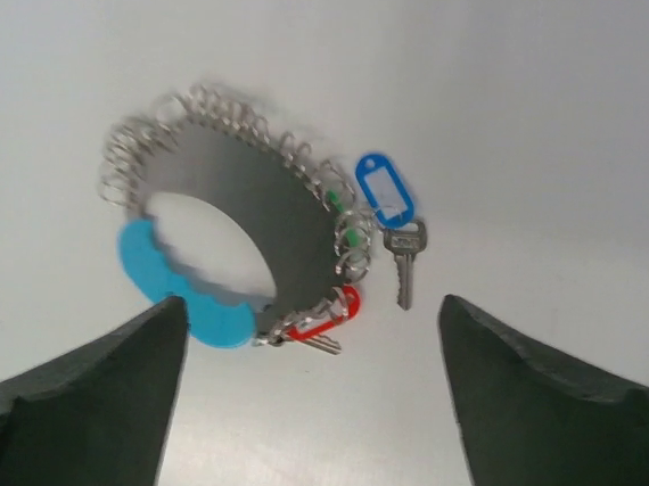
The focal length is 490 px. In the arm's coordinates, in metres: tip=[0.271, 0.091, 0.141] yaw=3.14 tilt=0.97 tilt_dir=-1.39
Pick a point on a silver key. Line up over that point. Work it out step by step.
Silver key: at (405, 240)
Spot straight below the gripper: (374, 288)
Gap right in the image: about 0.018 m
Gap up in the image: about 0.028 m
Image right, in the arm's axes = (cos(yaw), sin(yaw)) = (cos(3.14), sin(3.14)) = (-1.000, 0.002)
Image up, in the arm's axes = (-sin(yaw), cos(yaw)) = (-0.002, -1.000)
Move = gap right * image right + gap up * image up = 0.018 * (-1.000, 0.002) + 0.028 * (-0.002, -1.000) = (-0.018, -0.028) m
Goal = tip + move = (0.271, 0.091) + (-0.018, -0.028) = (0.253, 0.063) m
Distance to move = sqrt((-0.018)^2 + (-0.028)^2) = 0.033 m
Lined up before moving (within 0.02 m)? 0.033 >= 0.02, so no
